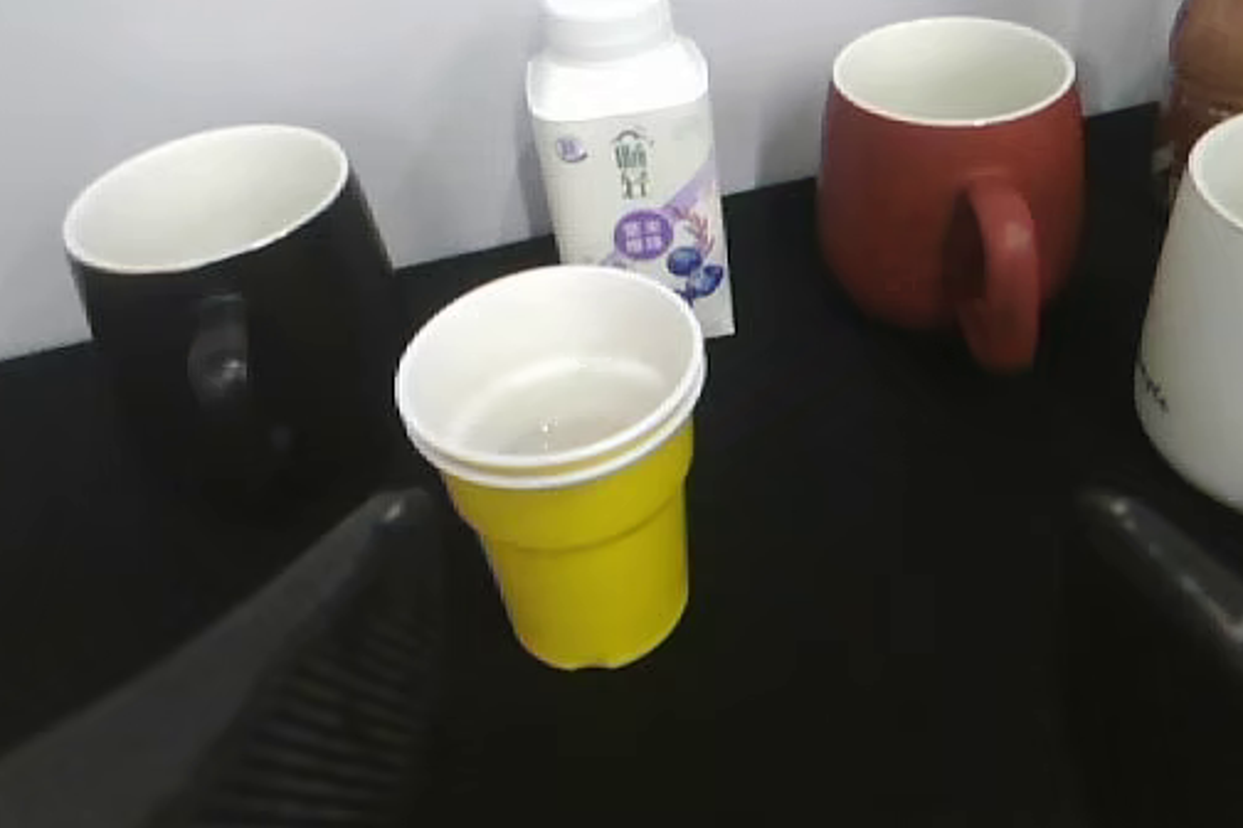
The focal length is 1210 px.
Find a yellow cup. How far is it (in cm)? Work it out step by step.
Location: (548, 390)
Endpoints: (551, 267), (551, 664)
Size in the image = 664 - 267 = 397 px
True size ~ 9.8 cm
Depth = focal length * true size / size in the image = 1210 * 9.8 / 397 = 29.9 cm
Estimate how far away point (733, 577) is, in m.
0.320
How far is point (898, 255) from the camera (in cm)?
38.1
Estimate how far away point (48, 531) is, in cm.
35.6
